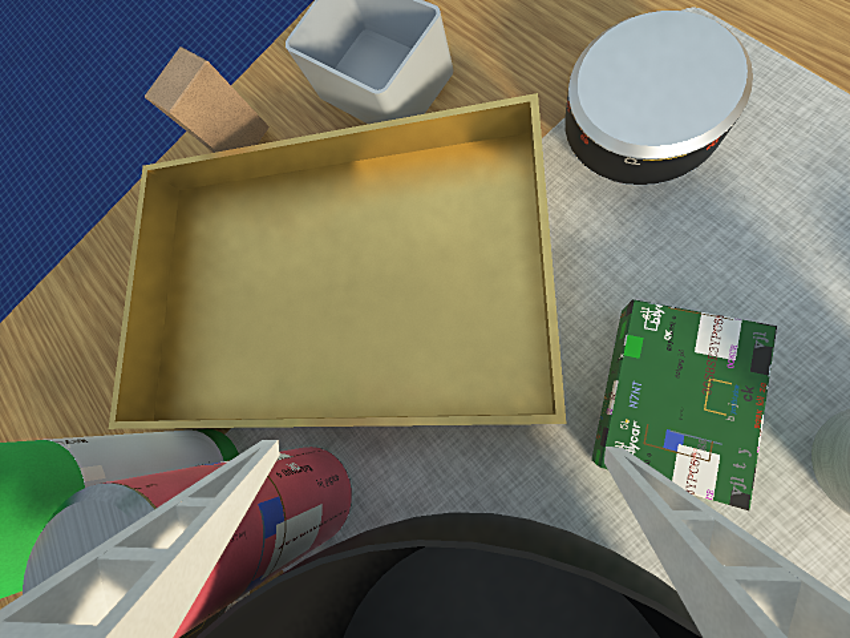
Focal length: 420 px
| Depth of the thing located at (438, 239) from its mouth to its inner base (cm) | 3 cm |
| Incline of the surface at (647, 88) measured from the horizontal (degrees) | 0 degrees |
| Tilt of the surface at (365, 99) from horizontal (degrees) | 90 degrees |
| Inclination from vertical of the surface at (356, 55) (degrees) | 90 degrees |
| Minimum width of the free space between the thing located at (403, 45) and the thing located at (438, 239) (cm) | 1 cm |
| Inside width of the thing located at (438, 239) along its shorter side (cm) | 17 cm |
